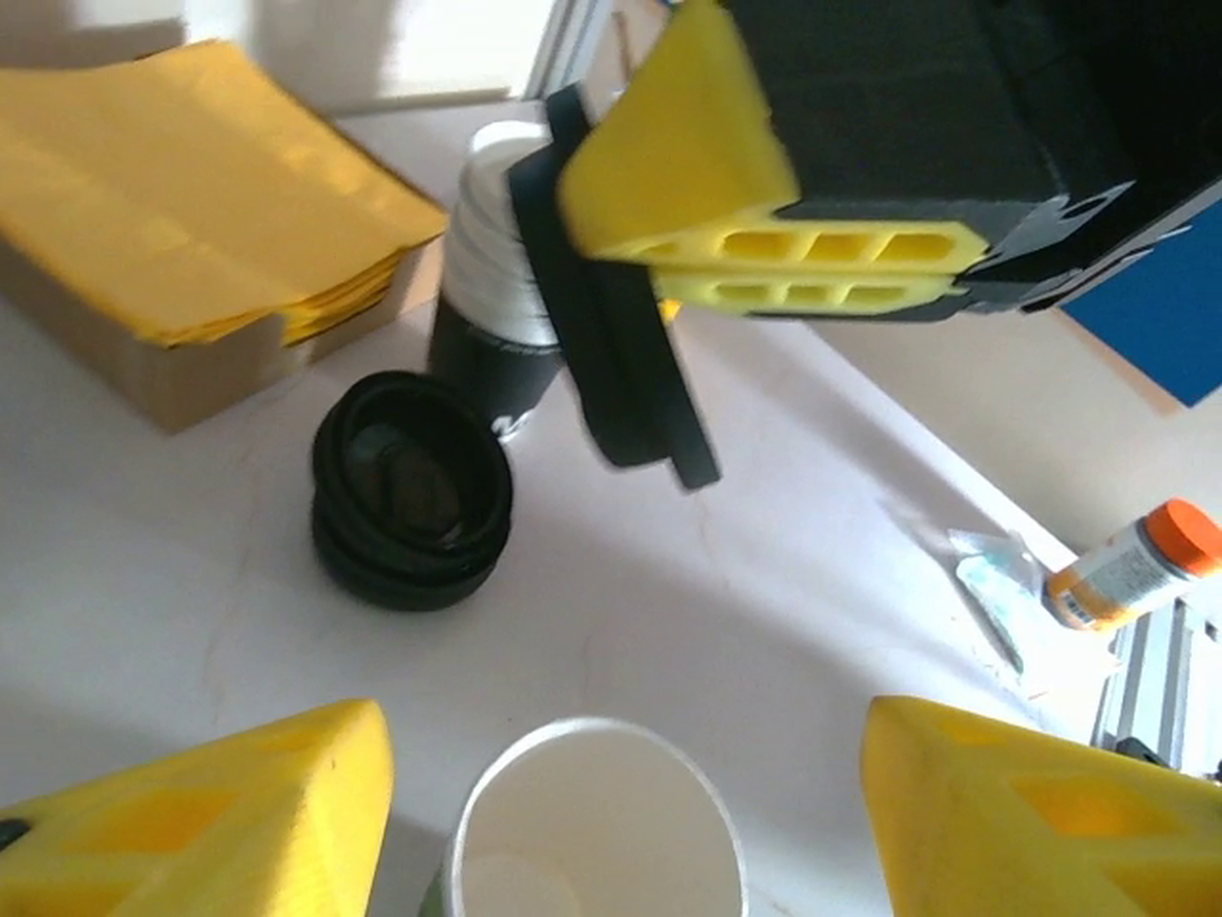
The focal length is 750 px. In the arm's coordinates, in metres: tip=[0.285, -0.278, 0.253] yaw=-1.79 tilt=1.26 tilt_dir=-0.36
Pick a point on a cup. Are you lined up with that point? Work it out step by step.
Cup: at (592, 820)
Where the gripper would land if lowered vertically: below the picture
Offset right in the picture ≈ 0.056 m
Offset up in the picture ≈ 0.046 m
Picture right, in the arm's axes = (cos(yaw), sin(yaw)) = (cos(-1.79), sin(-1.79)) = (-0.217, -0.976)
Picture up, in the arm's axes = (-sin(yaw), cos(yaw)) = (0.976, -0.217)
Move = offset right × picture right + offset up × picture up = 0.056 × (-0.217, -0.976) + 0.046 × (0.976, -0.217) = (0.033, -0.065) m
Goal = tip + move = (0.285, -0.278) + (0.033, -0.065) = (0.318, -0.343) m
Distance to move = √(0.033² + (-0.065)²) = 0.073 m
Lined up (within 0.02 m)? 0.073 ≥ 0.02, so no
